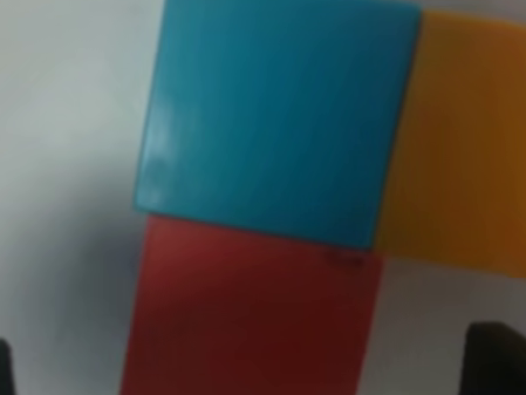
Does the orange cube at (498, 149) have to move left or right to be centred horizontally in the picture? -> left
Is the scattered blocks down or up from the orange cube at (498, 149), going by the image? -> down
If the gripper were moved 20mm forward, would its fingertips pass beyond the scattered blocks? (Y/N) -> Y
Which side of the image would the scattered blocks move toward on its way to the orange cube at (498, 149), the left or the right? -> right
